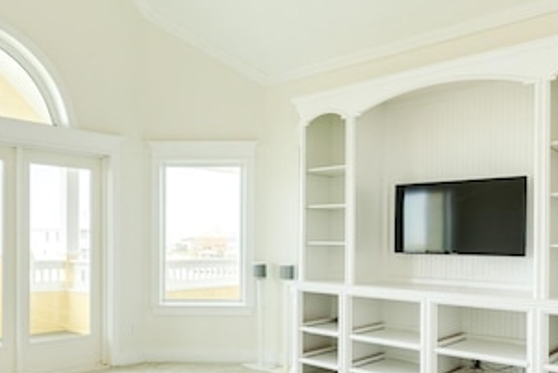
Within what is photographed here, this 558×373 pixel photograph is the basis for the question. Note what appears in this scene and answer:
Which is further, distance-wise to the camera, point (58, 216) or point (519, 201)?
point (58, 216)

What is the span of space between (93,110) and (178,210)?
130 cm

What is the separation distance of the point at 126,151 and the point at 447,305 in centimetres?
321

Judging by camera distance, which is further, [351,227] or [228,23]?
[228,23]

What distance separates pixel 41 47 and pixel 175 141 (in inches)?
60.2

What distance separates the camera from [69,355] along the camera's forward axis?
4892 millimetres

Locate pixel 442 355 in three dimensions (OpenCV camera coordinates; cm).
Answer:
(116, 125, 423)

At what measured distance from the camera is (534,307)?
3.72m

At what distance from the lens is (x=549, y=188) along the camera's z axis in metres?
3.81

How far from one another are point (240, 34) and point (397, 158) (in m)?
1.88

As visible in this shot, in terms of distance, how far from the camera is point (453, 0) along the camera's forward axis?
457 cm

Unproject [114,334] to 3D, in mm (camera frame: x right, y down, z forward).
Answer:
(-1608, 1441, 5182)

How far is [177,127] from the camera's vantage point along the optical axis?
18.7ft

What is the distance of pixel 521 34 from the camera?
450cm

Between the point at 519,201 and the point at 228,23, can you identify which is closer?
the point at 519,201

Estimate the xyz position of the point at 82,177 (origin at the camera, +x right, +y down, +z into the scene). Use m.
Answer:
(-1.89, -0.09, 5.19)

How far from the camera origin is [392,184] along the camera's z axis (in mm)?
5080

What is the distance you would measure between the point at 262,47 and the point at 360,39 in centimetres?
94

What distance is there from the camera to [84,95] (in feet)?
16.9

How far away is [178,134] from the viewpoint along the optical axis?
18.7ft

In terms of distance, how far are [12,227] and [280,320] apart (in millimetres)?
2692
